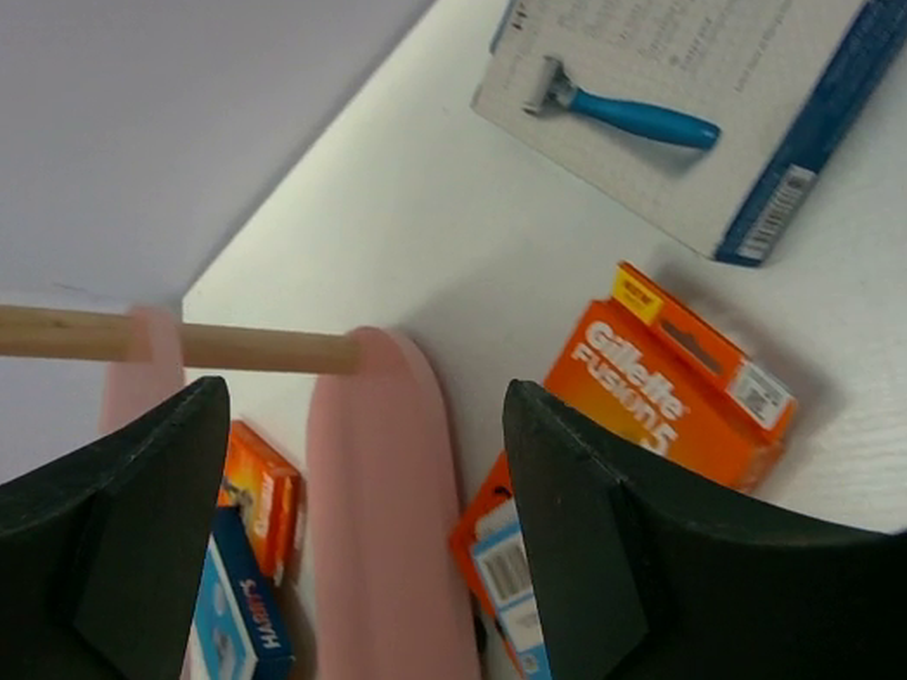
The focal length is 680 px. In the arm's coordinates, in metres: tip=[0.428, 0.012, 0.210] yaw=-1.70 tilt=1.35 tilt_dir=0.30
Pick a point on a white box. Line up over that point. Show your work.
White box: at (764, 40)
Going straight down, the gripper lands at: (842, 406)
Error right in the picture ≈ 0.009 m (as if seen from straight overhead; perspective puts the point's pixel left of the landing spot)
Error up in the picture ≈ 0.133 m
Picture right, in the arm's axes = (cos(yaw), sin(yaw)) = (cos(-1.70), sin(-1.70)) = (-0.129, -0.992)
Picture up, in the arm's axes = (-sin(yaw), cos(yaw)) = (0.992, -0.129)
Move = error right · picture right + error up · picture up = 0.009 · (-0.129, -0.992) + 0.133 · (0.992, -0.129) = (0.131, -0.026) m
Goal = tip + move = (0.428, 0.012) + (0.131, -0.026) = (0.559, -0.014) m
Length of the move = √(0.131² + (-0.026)²) = 0.134 m
Lined up before moving (within 0.02 m)? 0.134 ≥ 0.02, so no
